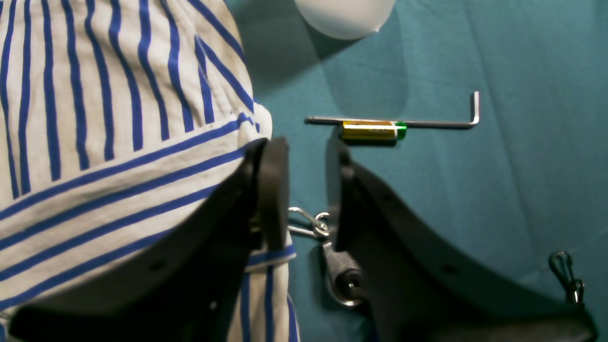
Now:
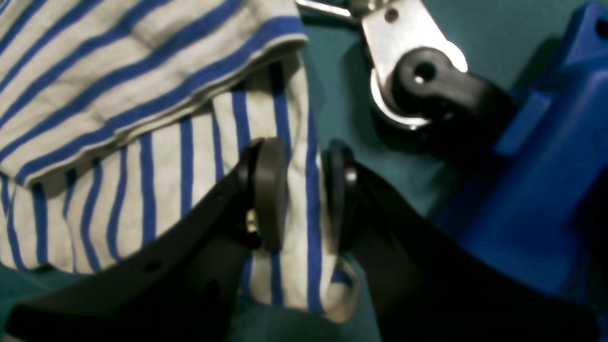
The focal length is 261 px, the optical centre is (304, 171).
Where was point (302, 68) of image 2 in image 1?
[287, 262]
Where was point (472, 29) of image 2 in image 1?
hidden
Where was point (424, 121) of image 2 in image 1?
[354, 303]
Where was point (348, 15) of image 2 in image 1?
[313, 234]
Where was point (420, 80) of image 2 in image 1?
[352, 285]
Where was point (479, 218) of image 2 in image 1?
out of view
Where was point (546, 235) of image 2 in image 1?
out of view
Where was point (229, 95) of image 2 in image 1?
hidden
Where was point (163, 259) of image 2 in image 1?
on the gripper
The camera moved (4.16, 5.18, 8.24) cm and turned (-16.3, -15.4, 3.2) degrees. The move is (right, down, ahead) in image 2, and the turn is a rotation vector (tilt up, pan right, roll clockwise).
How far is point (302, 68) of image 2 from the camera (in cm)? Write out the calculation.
Match in image 1: (287, 262)
Lens distortion: small
Without the rotation = (287, 262) rotated by (16.3, 15.4, -3.2) degrees = (360, 184)
Parallax in y = 184 - 68 = 116 px
Pixels from centre = 184 - 171 = 13 px
Depth = (focal length * move down - pixels from centre * move ahead) / parallax = (261 * 5.18 - 13 * 8.24) / 116 = (1351.98 - 107.12) / 116 = 1244.86 / 116 = 10.7 cm
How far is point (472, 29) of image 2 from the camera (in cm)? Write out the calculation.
Match in image 1: hidden, so can't triangulate
Depth: about 10.1 cm
